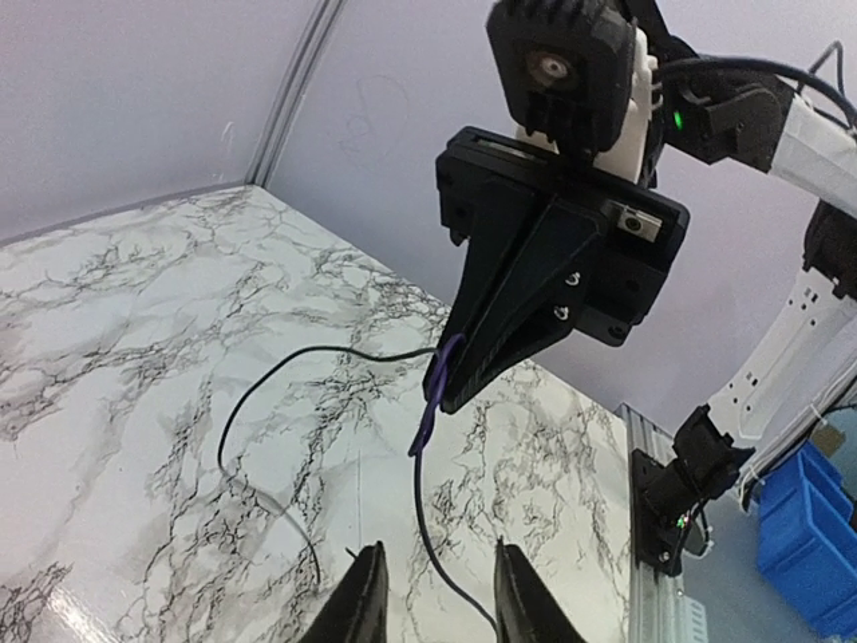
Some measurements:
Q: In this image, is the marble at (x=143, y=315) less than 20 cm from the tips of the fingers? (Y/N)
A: N.
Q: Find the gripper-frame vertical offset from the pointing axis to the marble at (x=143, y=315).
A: Down: 4.8 cm.
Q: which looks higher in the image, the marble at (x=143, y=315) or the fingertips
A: The marble at (x=143, y=315).
